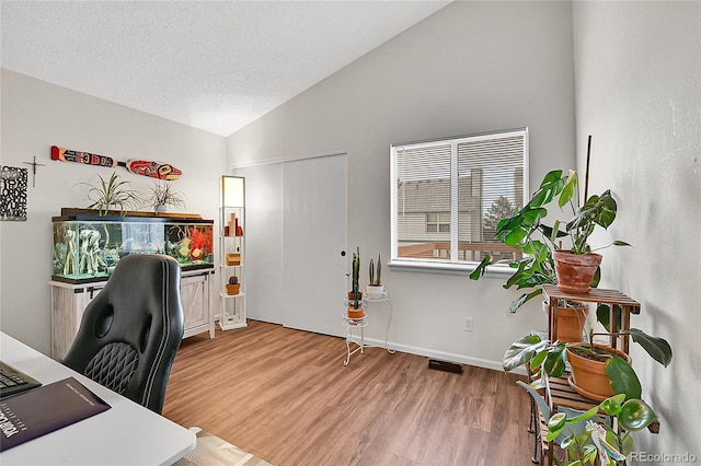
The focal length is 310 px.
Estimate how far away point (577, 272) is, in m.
1.147
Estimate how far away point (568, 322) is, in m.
1.262
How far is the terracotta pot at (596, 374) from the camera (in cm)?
98.6
